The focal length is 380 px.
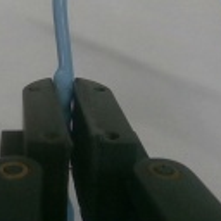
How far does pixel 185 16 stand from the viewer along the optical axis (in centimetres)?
17.1

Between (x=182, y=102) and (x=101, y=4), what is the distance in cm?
5.5

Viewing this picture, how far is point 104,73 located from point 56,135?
0.09 meters

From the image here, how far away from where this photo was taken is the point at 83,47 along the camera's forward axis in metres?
0.16

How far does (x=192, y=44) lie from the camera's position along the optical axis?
0.552ft

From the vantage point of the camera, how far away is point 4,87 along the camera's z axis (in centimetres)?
15.3

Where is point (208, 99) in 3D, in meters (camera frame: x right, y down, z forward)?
(0.038, -0.005, 0.163)

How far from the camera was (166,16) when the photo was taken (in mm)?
170

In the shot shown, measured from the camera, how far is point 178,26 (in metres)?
0.17

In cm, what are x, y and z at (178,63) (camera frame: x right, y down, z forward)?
(2.7, -2.0, 16.5)

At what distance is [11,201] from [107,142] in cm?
2.2

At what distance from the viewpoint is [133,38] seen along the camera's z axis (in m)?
0.17

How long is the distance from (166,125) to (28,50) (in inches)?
2.54

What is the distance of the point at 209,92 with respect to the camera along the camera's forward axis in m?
0.16

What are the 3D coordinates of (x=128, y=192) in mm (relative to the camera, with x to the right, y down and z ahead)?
(3, 15, 72)

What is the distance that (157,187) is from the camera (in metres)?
0.07
